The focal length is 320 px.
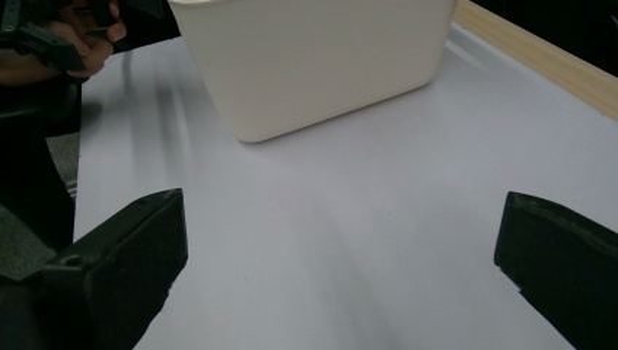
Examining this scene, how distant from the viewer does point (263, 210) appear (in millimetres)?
277

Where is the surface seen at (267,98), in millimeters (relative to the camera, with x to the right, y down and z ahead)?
(-36, -68, 281)

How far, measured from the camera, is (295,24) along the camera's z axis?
0.774 feet

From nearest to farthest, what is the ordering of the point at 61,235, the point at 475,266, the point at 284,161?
1. the point at 475,266
2. the point at 284,161
3. the point at 61,235

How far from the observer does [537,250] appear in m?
0.074

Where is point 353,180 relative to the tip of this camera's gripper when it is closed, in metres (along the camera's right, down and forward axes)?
(0.032, -0.002, 0.176)

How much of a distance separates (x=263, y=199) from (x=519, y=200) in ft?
0.746

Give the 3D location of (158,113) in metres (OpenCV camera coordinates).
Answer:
(-0.179, -0.074, 0.377)

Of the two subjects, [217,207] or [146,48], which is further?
[146,48]

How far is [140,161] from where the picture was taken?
330 mm

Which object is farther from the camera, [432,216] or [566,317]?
[432,216]

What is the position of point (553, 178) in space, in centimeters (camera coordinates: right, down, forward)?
(20.8, 0.3, 26.8)

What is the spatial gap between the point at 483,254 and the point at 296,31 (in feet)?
0.715

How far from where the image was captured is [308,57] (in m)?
0.264

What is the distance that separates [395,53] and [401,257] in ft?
0.611

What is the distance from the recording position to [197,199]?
292 mm

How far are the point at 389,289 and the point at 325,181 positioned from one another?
10.8 centimetres

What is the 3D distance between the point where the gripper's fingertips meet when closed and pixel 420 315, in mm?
148

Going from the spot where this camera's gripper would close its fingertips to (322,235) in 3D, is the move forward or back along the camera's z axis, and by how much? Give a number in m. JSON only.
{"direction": "forward", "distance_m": 0.144}

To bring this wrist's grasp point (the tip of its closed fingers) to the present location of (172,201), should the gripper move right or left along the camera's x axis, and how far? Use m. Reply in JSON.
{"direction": "left", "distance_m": 0.043}

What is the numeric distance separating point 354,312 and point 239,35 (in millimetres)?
212

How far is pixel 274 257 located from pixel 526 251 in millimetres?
195

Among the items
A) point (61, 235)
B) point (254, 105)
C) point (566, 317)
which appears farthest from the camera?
point (61, 235)

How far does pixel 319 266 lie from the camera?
0.240 meters

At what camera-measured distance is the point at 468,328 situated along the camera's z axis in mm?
203

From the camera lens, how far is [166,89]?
406 millimetres

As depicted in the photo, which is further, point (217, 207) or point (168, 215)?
point (217, 207)
